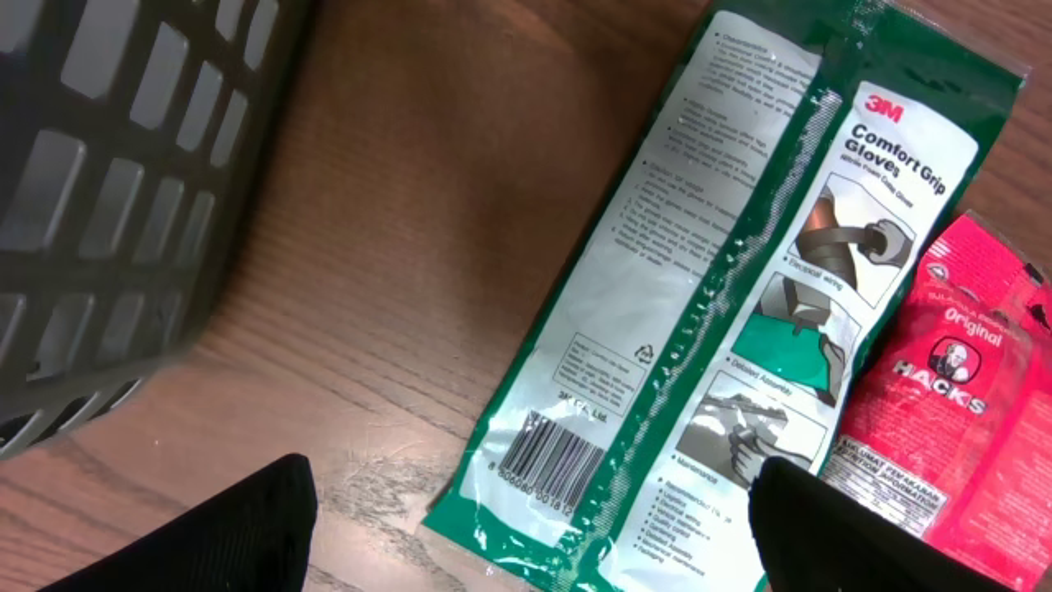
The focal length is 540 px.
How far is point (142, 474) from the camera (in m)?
0.231
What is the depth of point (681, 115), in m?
0.234
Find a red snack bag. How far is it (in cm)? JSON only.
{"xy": [941, 461], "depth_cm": 21.0}
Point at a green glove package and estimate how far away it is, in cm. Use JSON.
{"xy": [830, 114], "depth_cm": 22.7}
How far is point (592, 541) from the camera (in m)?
0.223
